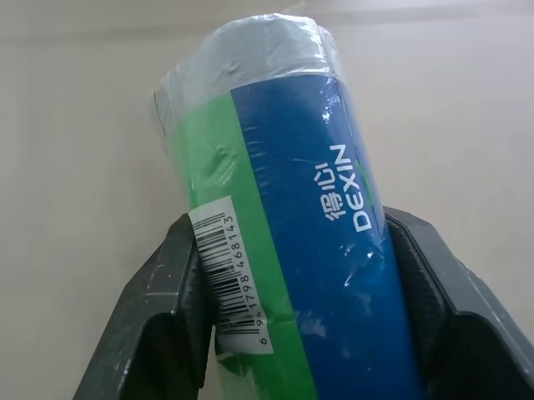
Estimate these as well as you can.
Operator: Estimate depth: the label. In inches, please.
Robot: about 2.5 inches
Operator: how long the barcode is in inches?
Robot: about 1.3 inches
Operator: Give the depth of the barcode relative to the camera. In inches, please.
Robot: about 2.7 inches
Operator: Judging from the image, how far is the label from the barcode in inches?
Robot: about 0.9 inches
